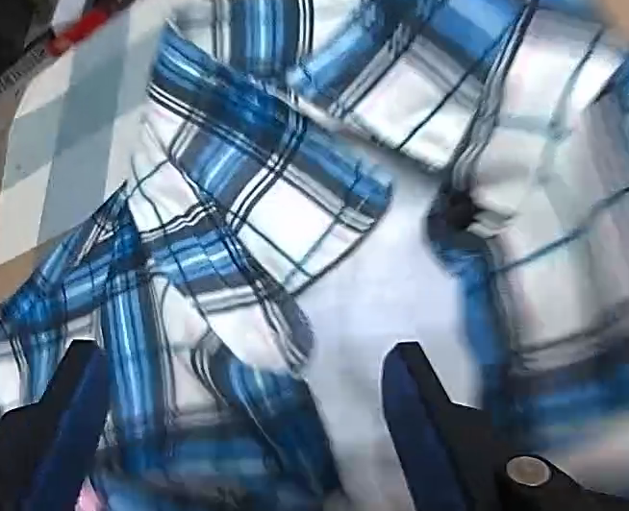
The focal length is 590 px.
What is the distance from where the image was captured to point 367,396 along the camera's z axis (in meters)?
0.157

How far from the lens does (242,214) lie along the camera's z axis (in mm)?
200

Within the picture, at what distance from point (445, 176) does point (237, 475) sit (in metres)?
0.105

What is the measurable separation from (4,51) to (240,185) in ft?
5.961

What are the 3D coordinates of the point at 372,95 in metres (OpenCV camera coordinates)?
(0.018, -0.048, 0.175)

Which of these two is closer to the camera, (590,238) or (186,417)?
(590,238)

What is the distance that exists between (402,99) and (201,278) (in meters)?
0.090

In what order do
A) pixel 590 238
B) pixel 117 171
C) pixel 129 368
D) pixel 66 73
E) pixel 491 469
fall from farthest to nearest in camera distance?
1. pixel 66 73
2. pixel 117 171
3. pixel 129 368
4. pixel 590 238
5. pixel 491 469

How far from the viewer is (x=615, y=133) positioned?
13.4 cm

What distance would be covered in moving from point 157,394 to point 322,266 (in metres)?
0.074

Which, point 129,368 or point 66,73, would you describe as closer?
point 129,368

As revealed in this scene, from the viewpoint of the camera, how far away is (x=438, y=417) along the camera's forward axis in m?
0.093

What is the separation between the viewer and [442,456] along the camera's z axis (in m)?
0.086

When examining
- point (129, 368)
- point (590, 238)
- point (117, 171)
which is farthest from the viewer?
point (117, 171)

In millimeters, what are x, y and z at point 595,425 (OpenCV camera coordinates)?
(64, 39, 121)

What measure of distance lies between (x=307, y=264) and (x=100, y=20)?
1240 mm

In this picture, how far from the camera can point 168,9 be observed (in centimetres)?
33.2

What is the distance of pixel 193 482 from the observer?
6.84 inches

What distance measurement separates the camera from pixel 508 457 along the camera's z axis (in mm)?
84

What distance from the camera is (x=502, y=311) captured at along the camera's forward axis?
14.4 centimetres

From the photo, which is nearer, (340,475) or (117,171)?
(340,475)

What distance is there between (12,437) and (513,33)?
151mm

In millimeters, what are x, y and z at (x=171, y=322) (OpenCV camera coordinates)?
(-50, 24, 204)
